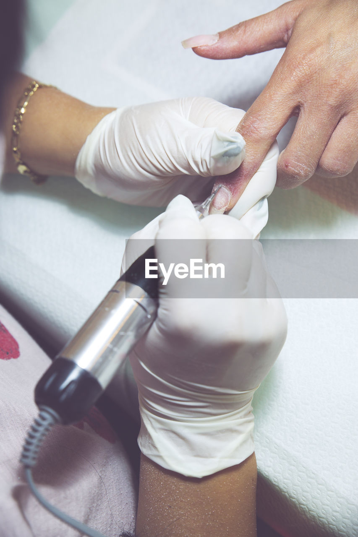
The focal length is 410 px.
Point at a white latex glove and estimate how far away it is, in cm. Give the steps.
Location: (206, 348)
Edge pixels: (193, 475), (219, 215)
Apparent size = sqrt((219 - 193)**2 + (475 - 215)**2) = 261 px
Real size ~ 12.4 cm
Depth = focal length * real size / apparent size = 410 * 12.4 / 261 = 19.5 cm
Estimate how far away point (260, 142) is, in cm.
21.9
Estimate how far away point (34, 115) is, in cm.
30.1
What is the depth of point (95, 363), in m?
0.166
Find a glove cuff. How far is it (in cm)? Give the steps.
Location: (197, 441)
Edge pixels: (138, 442), (252, 439)
Apparent size = sqrt((252 - 138)**2 + (442 - 439)**2) = 114 px
Real size ~ 5.8 cm
Depth = focal length * real size / apparent size = 410 * 5.8 / 114 = 20.9 cm
